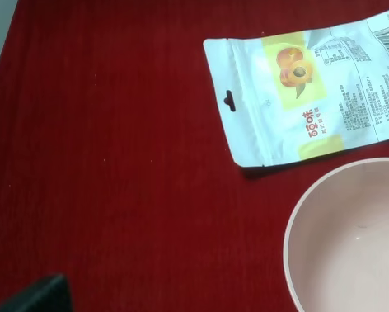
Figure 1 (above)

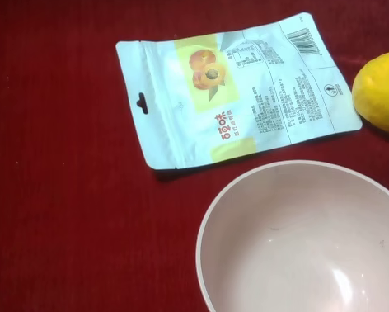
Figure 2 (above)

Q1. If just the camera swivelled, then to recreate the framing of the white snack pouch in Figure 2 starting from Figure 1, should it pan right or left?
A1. right

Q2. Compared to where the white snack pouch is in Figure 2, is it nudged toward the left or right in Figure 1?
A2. right

